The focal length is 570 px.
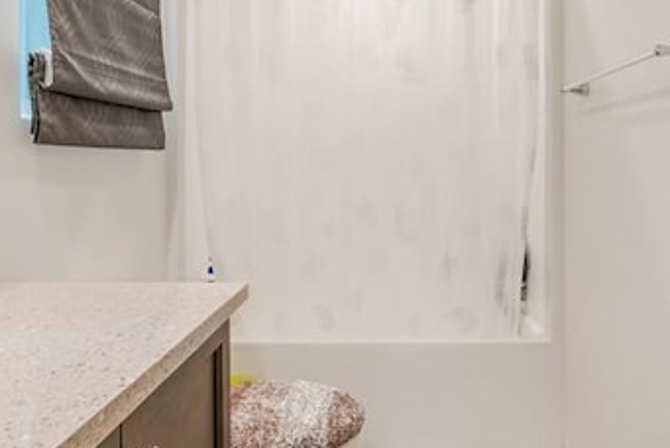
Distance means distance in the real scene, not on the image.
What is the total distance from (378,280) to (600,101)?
99 centimetres

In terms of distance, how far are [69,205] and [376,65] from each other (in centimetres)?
110

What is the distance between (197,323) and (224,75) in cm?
140

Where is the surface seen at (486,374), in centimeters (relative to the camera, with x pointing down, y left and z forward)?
(54, -56, 210)

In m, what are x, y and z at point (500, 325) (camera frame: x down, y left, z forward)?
(0.36, -0.61, 2.09)

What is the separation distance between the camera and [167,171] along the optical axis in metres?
2.15

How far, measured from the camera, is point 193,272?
225 cm

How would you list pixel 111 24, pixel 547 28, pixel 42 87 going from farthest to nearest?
pixel 547 28
pixel 111 24
pixel 42 87

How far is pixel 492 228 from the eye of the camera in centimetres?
204

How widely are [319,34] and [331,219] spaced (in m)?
0.68

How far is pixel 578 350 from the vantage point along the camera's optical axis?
1.91m

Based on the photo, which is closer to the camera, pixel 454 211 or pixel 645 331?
pixel 645 331

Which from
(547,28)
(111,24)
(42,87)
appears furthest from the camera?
(547,28)

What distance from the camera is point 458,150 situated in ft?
6.61

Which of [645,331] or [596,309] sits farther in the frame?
[596,309]

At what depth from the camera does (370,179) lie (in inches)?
81.6

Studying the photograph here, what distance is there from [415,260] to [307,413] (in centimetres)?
72

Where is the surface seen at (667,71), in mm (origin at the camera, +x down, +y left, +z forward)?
(-351, -769, 1211)

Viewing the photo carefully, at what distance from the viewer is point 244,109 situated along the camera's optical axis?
210 cm

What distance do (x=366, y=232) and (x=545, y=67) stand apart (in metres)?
0.90

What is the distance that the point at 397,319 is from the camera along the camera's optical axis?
213 cm

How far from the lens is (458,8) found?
1.95m
